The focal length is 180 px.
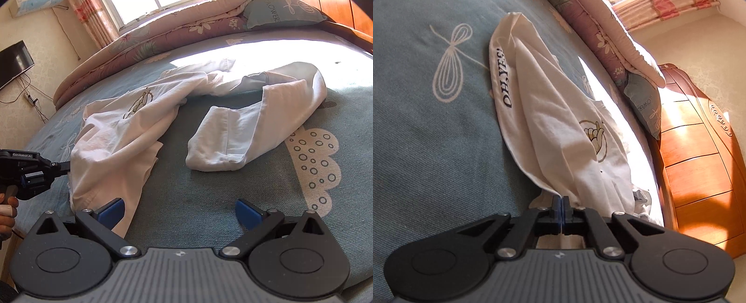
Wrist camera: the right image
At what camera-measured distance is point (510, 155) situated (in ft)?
0.57

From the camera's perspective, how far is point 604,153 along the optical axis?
311mm

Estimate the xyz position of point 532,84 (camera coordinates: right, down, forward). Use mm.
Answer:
(-32, -80, 204)

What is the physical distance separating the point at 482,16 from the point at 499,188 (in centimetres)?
26.2

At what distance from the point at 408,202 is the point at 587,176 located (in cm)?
16.4

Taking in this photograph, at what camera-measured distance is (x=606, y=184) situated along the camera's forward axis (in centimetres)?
21.4

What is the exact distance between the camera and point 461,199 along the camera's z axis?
11.7cm

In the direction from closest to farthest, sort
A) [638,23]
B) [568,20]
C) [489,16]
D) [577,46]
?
[489,16], [577,46], [568,20], [638,23]

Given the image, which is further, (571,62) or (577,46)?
(577,46)

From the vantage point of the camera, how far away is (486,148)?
15.1cm

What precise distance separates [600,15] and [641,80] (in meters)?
0.44

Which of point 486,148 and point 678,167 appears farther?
point 678,167

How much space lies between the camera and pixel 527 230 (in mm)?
72

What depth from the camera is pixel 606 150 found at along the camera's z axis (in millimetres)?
316

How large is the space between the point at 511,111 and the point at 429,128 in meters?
0.09

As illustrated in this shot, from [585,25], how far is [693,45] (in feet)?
5.62

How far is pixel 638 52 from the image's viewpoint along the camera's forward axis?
827 millimetres

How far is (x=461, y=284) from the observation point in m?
0.04

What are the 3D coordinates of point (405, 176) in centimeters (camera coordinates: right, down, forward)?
(-10.4, 1.5, 8.7)

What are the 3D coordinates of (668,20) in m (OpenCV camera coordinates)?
(1.499, -1.817, 1.630)

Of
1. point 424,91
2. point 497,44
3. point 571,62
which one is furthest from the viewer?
point 571,62

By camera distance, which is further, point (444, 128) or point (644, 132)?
point (644, 132)

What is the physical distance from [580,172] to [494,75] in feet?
0.47
